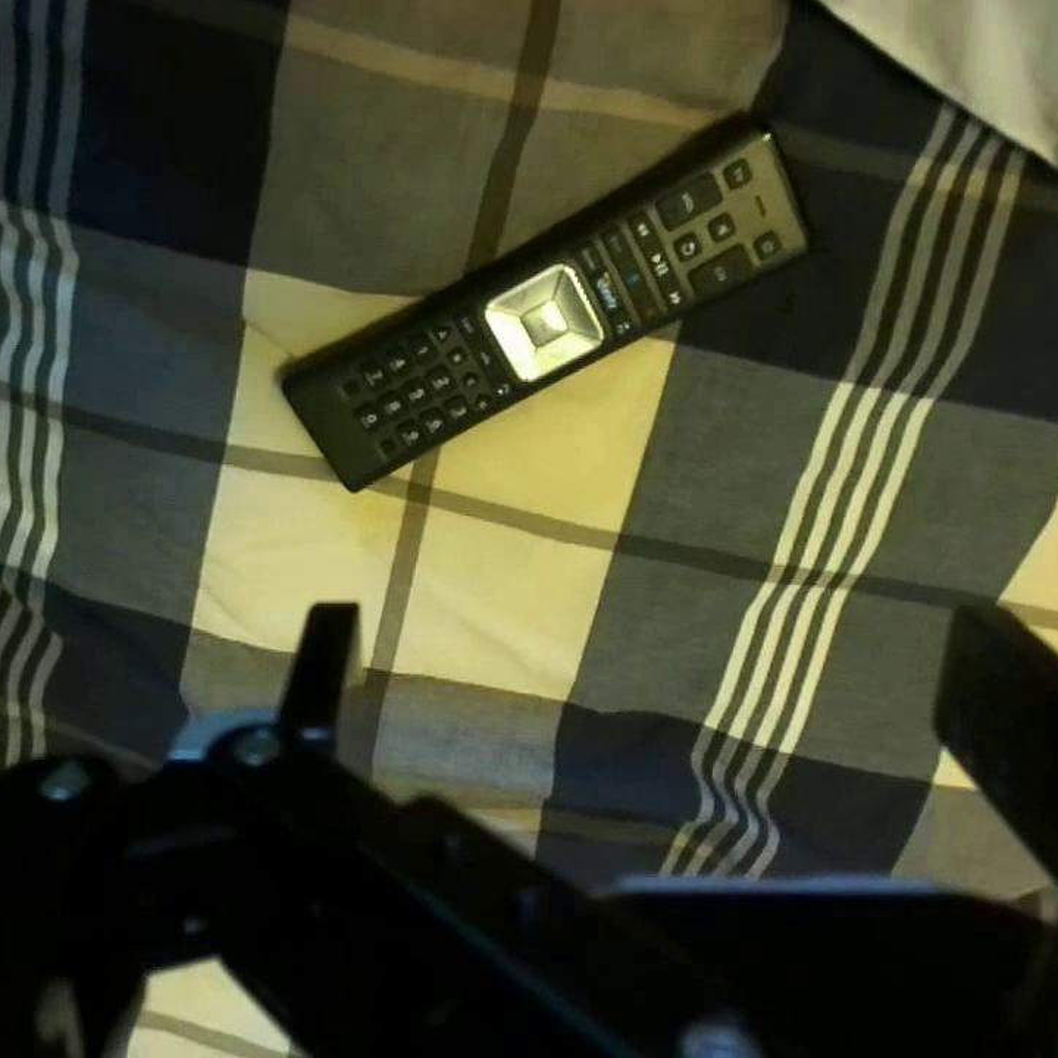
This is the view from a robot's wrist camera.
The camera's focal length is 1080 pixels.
Before I do anything, I need to know how wide the black remote is. Use a full sentence. Answer: Measured across, the black remote comes to 1.9 inches.
Measure the black remote for me, longest side. Use a full sentence. Answer: From one end to the other, the black remote is roughly 7.3 inches.
How far does the black remote lie from the point of view of this shot? Use a full sentence. Answer: Looking through the camera, the black remote is about 14.4 inches away.
